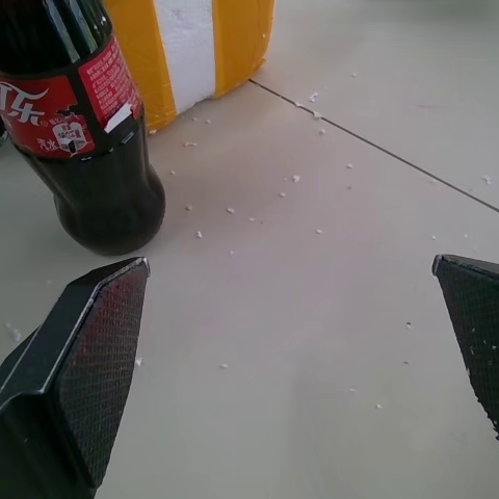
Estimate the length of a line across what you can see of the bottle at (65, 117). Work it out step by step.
Actual span ≈ 5.4 cm
Endpoints: (11, 139), (135, 89)
Apparent span = √((135 − 11)² + (139 − 89)²) = 134 px
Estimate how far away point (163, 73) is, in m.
0.24
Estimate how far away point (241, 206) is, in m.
0.26
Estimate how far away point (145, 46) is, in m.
0.22
